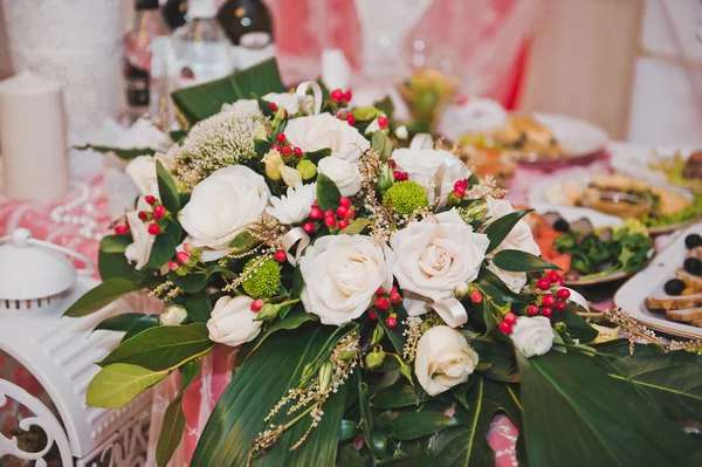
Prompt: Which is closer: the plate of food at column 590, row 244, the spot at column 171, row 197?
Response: Going with the spot at column 171, row 197.

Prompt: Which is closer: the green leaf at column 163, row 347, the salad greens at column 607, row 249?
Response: Going with the green leaf.

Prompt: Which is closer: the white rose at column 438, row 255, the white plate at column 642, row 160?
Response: Going with the white rose.

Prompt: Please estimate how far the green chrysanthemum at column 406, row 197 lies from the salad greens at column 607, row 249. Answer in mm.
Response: 371 millimetres or so.

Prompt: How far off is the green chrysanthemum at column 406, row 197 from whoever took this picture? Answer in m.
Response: It's about 1.017 metres away.

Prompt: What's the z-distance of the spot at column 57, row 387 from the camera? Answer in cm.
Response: 109.3 centimetres.

